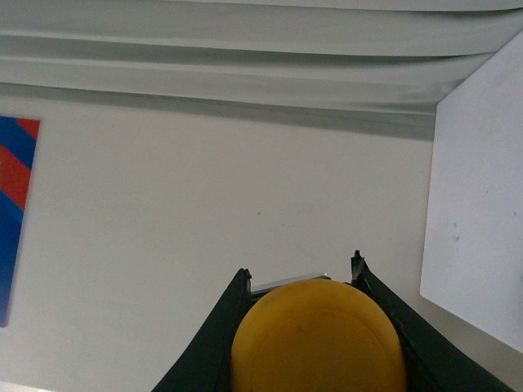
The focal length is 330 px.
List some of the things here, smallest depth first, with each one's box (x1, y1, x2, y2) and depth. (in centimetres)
1. gray curtain: [0, 0, 523, 118], 58.1 cm
2. blue and red poster: [0, 116, 40, 327], 90.2 cm

